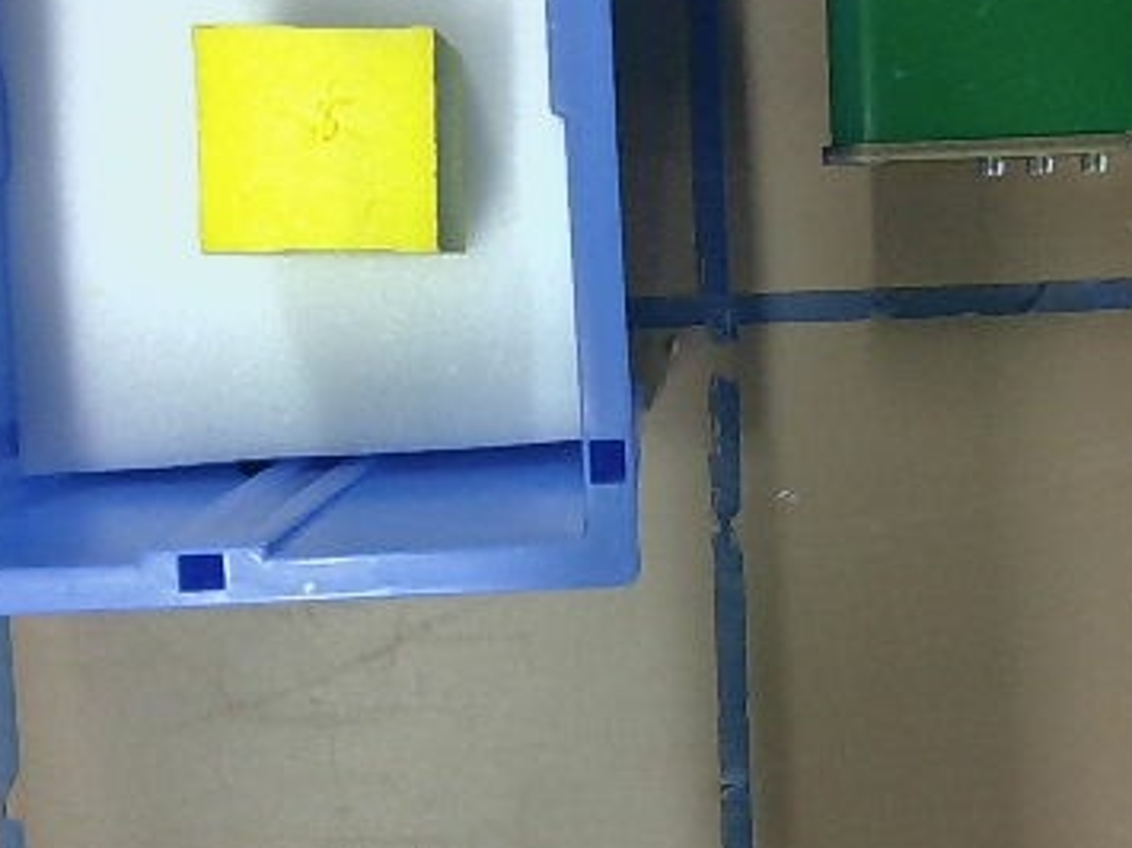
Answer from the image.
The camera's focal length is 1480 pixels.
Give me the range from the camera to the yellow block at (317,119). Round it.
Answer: Maybe 39 centimeters.
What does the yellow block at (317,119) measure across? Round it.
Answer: Roughly 6 centimeters.
